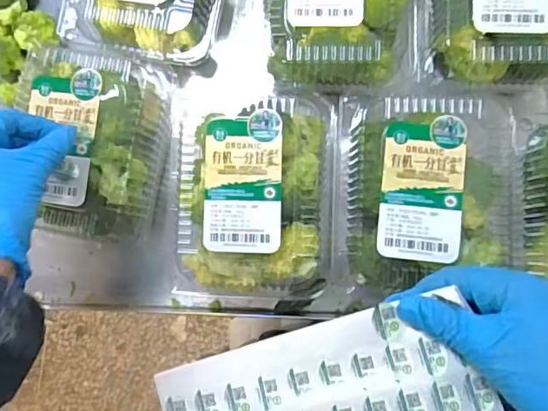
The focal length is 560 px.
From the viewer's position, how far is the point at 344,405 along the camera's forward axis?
1.157 feet

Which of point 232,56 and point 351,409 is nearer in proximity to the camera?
point 351,409

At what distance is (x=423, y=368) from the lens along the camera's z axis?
0.352 m

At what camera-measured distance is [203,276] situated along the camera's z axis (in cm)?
45.4

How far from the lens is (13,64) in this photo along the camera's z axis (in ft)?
1.758

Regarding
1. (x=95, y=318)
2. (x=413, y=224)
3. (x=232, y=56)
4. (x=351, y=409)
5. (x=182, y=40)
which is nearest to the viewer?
(x=351, y=409)

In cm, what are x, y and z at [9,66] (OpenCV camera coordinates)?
(-26.3, -13.8, 53.8)

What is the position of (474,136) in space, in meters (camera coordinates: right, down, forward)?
(0.175, -0.060, 0.496)

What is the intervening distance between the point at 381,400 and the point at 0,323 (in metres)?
0.231

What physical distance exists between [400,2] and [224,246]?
243mm

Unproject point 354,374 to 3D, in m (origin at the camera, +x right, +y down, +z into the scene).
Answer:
(0.050, 0.106, 0.356)

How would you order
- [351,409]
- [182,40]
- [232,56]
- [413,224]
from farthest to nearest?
[232,56]
[182,40]
[413,224]
[351,409]

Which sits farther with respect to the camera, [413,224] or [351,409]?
[413,224]

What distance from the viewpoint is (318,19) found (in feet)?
1.475

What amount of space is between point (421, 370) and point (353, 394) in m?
0.044

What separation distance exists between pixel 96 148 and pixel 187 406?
0.215 meters

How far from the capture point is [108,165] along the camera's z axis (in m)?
0.454

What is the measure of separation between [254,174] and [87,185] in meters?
0.136

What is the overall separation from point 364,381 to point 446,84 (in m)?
0.271

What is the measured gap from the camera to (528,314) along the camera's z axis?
1.059 feet

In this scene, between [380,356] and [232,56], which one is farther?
[232,56]

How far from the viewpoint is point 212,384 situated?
0.365m

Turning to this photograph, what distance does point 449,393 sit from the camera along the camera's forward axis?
349 mm
